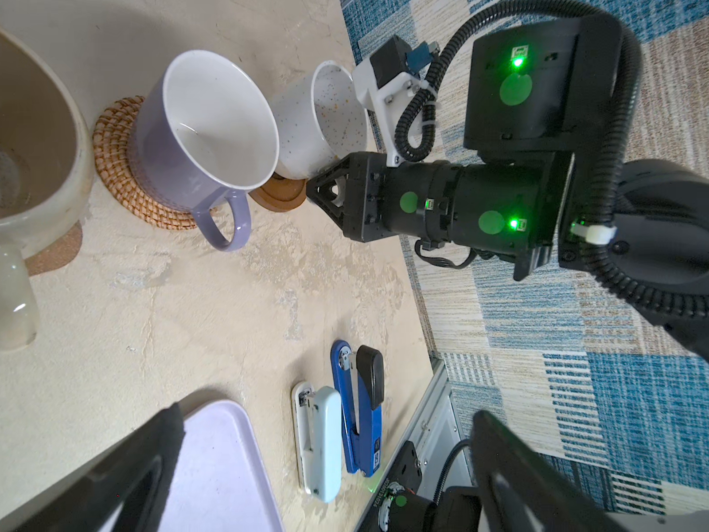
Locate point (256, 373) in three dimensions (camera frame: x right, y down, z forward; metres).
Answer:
(-0.100, 0.101, 0.293)

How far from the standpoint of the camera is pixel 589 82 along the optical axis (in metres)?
0.16

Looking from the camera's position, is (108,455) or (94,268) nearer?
(108,455)

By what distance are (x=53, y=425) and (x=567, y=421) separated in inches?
28.57

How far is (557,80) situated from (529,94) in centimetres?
1.4

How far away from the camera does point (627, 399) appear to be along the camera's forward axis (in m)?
0.53

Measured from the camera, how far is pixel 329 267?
40.4 centimetres

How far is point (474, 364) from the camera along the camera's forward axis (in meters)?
0.65

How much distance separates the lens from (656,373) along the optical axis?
1.626 ft

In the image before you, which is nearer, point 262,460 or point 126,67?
point 126,67

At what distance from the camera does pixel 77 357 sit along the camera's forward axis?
0.598ft

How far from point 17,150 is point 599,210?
33.0cm

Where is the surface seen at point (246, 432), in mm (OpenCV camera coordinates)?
(-100, 142, 266)

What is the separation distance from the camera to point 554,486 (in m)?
0.07

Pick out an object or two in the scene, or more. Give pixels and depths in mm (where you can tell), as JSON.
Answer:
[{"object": "round woven rattan coaster", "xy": [118, 184], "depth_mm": 208}, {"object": "brown wooden disc", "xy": [281, 197], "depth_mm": 336}, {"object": "tan coaster", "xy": [60, 248]}]

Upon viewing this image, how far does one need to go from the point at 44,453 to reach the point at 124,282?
10.5 cm

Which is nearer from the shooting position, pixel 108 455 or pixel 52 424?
pixel 108 455

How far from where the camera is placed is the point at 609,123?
0.524ft
